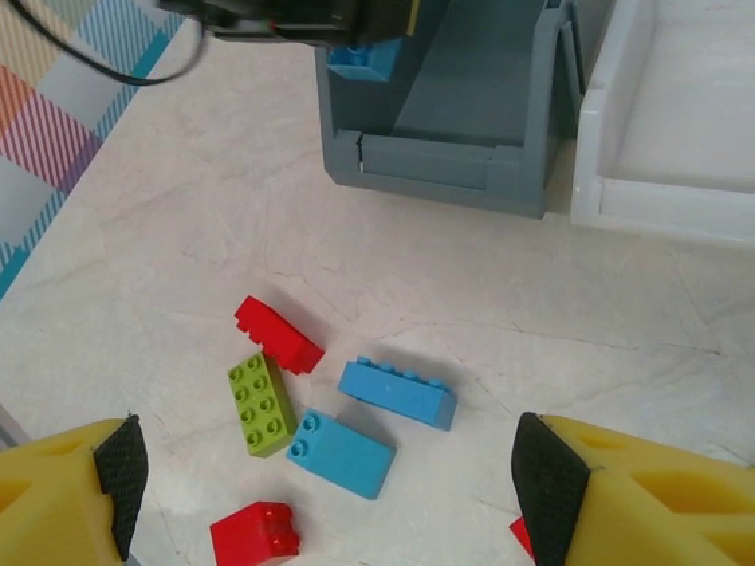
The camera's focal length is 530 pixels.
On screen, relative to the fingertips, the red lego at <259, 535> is lower.
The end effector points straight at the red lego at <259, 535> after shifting 3.7cm left and 21.1cm down.
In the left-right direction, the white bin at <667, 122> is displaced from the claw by 21.5cm right.
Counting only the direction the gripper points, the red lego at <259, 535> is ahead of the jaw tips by 13.0cm.
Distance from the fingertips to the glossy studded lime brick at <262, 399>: 27.2cm.
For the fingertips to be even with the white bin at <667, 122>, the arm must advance 26.1cm.
